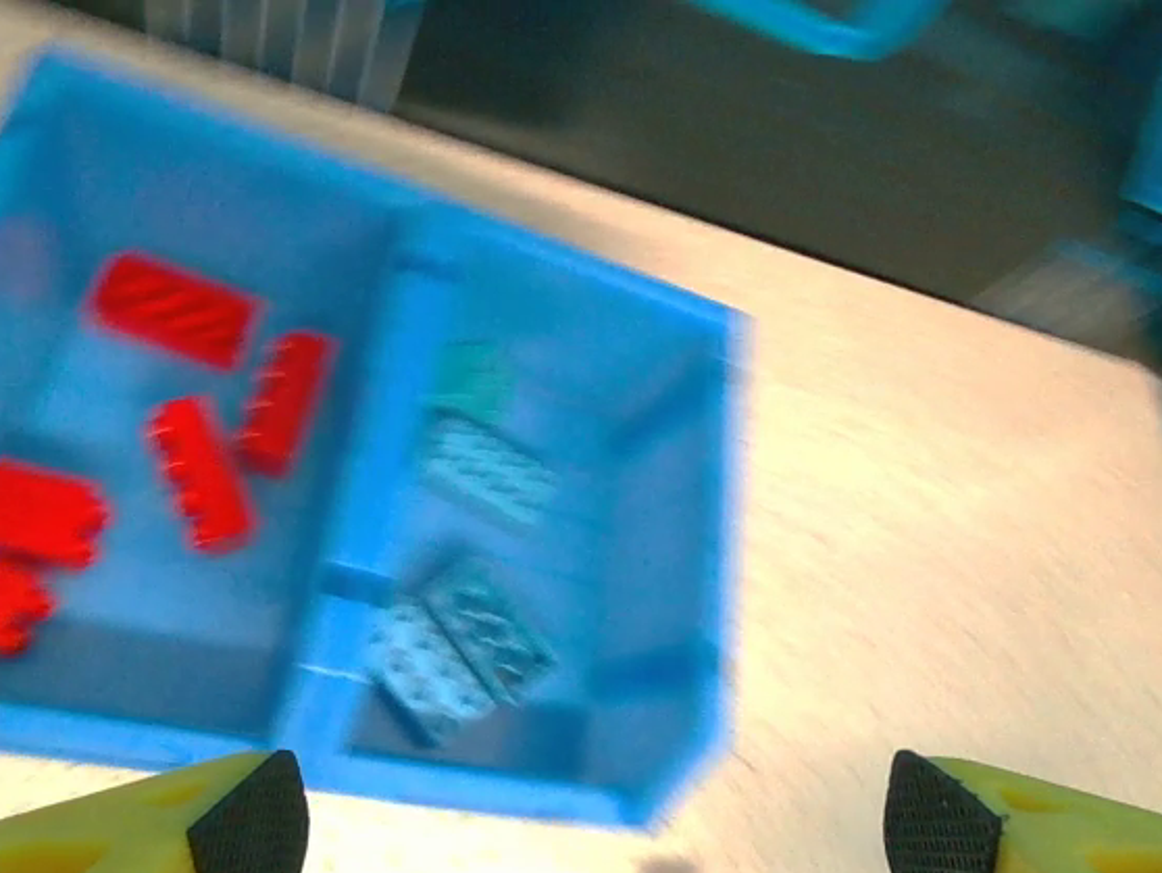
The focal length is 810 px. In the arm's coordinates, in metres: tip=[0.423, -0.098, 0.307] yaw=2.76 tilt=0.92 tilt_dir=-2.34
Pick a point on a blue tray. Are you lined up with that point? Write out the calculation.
Blue tray: at (502, 776)
Where the gripper would land if lowered straight down: (289, 797)
Error right in the image: about 0.077 m
Error up in the image: about 0.010 m
Image right, in the arm's axes = (cos(yaw), sin(yaw)) = (cos(2.76), sin(2.76)) = (-0.928, 0.372)
Image up, in the arm's axes = (-sin(yaw), cos(yaw)) = (-0.372, -0.928)
Move = error right * image right + error up * image up = 0.077 * (-0.928, 0.372) + 0.010 * (-0.372, -0.928) = (-0.075, 0.019) m
New position = tip + move = (0.423, -0.098) + (-0.075, 0.019) = (0.348, -0.079) m
Length of the move = sqrt((-0.075)^2 + 0.019^2) = 0.077 m
Lined up (within 0.02 m)? 0.077 >= 0.02, so no
